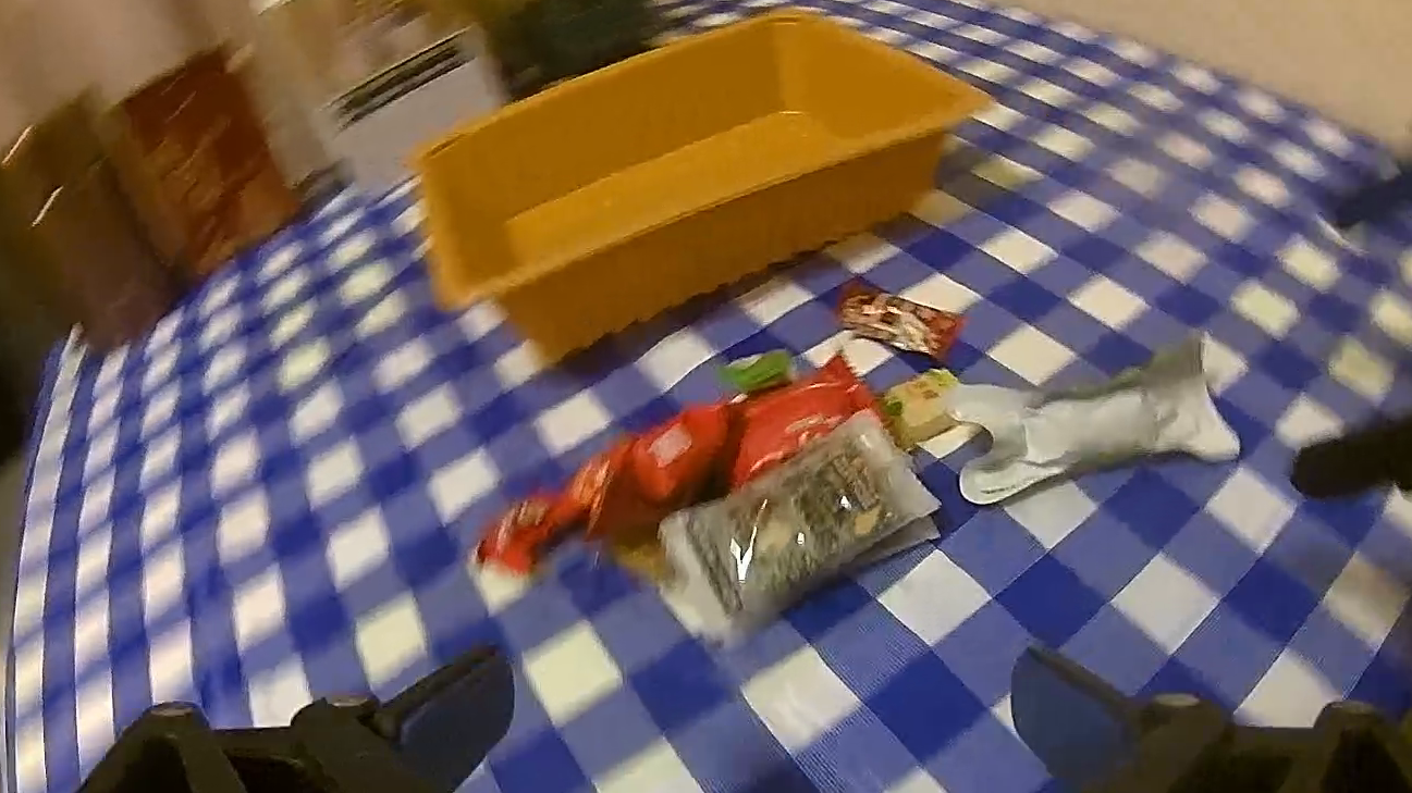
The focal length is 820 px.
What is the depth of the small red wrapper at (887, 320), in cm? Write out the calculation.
Real size ≈ 5.2 cm
Endpoints: (837, 304), (954, 342)
Size in pixels = √((954 − 837)² + (342 − 304)²) = 123 px
Distance = focal length × real size ÷ size in pixels = 820 × 5.2 ÷ 123 = 34.7 cm
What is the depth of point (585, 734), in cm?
24.3
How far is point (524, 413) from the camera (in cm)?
35.2
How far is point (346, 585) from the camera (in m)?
0.298
